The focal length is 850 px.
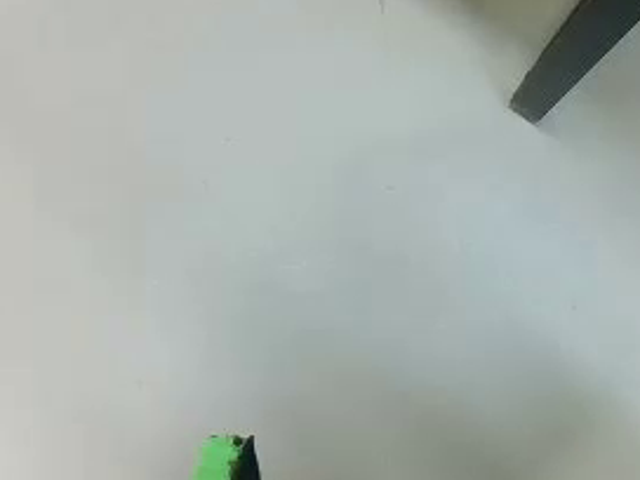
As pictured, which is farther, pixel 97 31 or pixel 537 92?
pixel 97 31

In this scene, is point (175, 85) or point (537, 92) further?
point (175, 85)

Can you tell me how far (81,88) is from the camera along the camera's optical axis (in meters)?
0.26

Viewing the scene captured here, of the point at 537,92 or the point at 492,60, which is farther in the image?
the point at 492,60

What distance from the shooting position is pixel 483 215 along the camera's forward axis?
25.0 cm

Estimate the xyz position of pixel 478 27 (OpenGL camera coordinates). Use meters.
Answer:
(0.048, 0.066, -0.255)

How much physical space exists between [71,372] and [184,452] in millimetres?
42

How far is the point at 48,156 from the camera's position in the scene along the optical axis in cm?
25.5

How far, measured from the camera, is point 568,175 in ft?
0.82

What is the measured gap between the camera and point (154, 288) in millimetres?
251

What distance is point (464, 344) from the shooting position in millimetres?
247

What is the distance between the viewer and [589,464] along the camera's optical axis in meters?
0.24

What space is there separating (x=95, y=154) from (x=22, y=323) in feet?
0.18

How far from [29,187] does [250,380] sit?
0.09 meters

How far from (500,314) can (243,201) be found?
0.08m

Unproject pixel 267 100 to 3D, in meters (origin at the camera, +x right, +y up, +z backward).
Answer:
(-0.017, 0.042, -0.255)

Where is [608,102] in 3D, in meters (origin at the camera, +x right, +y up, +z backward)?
(0.089, 0.043, -0.252)

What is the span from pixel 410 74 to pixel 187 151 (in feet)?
0.23

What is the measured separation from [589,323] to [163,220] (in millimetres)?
132

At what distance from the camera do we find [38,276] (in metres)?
0.25

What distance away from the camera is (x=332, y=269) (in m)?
0.25
